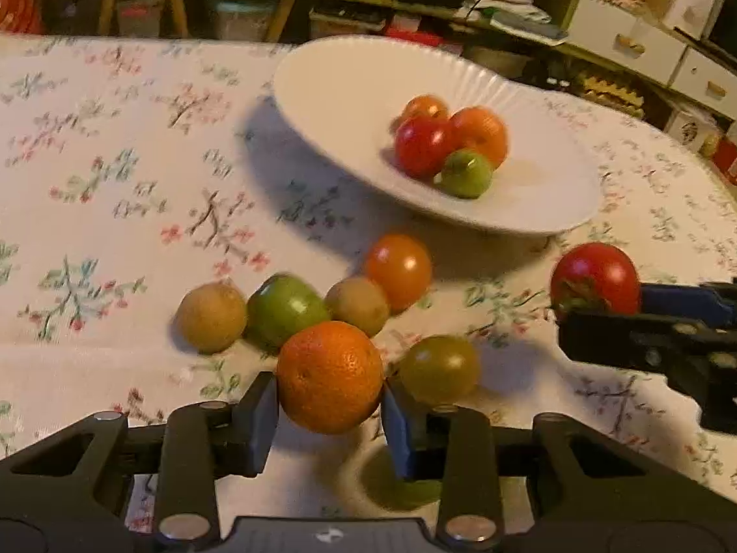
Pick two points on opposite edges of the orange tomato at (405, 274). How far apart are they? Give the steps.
Real size ≈ 3.1 cm
Endpoints: (379, 239), (421, 296)
Size in the image = √((421 - 379)² + (296 - 239)²) = 71 px
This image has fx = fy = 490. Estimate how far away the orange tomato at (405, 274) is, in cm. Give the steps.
Distance = focal length × real size / size in the image = 490 × 3.1 / 71 = 21.4 cm
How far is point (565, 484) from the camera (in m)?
0.07
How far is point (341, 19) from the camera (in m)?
1.07
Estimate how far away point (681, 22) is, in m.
1.05
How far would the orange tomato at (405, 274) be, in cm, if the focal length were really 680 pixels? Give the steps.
Distance = focal length × real size / size in the image = 680 × 3.1 / 71 = 29.7 cm
